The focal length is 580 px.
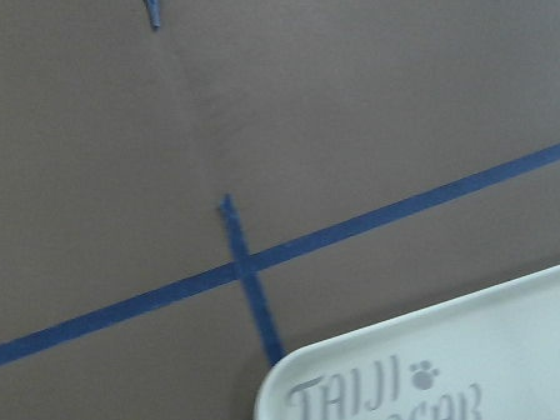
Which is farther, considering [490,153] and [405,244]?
[490,153]

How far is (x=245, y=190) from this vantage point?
1.076 ft

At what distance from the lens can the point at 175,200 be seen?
0.320m

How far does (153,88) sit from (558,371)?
28.4cm

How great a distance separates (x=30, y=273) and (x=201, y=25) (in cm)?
17.0

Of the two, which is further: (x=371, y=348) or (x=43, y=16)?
(x=43, y=16)

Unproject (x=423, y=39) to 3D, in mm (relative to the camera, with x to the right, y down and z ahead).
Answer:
(91, -108, 373)

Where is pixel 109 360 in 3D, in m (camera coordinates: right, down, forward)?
(-0.086, 0.076, 0.293)

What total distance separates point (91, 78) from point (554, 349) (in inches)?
12.06

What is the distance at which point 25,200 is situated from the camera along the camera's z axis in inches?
12.08

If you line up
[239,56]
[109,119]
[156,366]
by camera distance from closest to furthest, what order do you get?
[156,366], [109,119], [239,56]

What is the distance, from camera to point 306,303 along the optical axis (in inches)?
12.49

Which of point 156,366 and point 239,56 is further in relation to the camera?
point 239,56

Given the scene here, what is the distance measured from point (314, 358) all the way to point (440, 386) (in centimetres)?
7.4

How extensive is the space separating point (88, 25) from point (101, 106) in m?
0.049

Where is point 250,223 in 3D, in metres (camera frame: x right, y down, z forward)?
(-0.016, 0.007, 0.324)

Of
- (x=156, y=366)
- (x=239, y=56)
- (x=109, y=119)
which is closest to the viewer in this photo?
(x=156, y=366)

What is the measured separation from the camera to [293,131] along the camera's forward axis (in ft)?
1.121

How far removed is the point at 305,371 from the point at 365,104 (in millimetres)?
163

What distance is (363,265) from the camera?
32.8 centimetres

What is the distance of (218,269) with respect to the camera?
31.4 centimetres

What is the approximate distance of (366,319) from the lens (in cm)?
32.0

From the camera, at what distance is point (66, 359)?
0.290 metres
